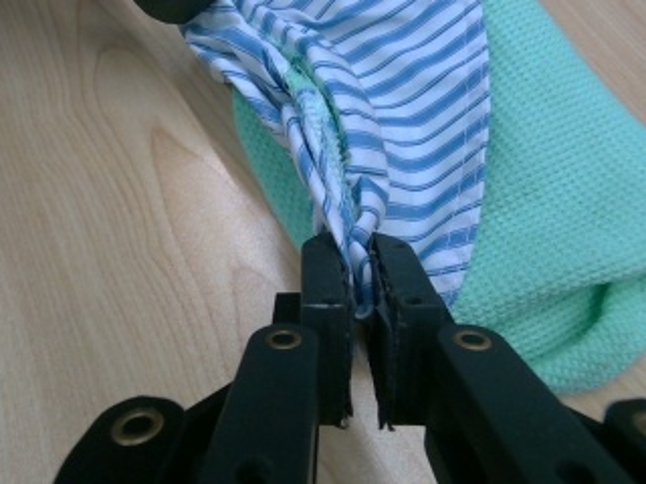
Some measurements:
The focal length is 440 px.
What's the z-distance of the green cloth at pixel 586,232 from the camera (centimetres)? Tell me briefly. From the lens, the green cloth at pixel 586,232 is about 13.2 cm away.
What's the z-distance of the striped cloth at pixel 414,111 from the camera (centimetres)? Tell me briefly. From the lens, the striped cloth at pixel 414,111 is about 12.7 cm away.
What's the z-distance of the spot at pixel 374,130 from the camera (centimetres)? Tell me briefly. From the lens, the spot at pixel 374,130 is about 10.4 cm away.
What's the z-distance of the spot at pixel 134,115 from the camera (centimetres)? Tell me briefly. From the lens, the spot at pixel 134,115 is about 14.7 cm away.
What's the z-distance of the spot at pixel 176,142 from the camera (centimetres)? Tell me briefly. From the lens, the spot at pixel 176,142 is about 14.5 cm away.
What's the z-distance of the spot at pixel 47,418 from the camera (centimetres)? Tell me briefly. From the lens, the spot at pixel 47,418 is about 10.8 cm away.
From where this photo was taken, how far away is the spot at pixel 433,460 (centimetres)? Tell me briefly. The distance from the camera to the spot at pixel 433,460 is 7.2 cm.
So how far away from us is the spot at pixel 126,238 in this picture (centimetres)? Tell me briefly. The spot at pixel 126,238 is at a depth of 13.0 cm.
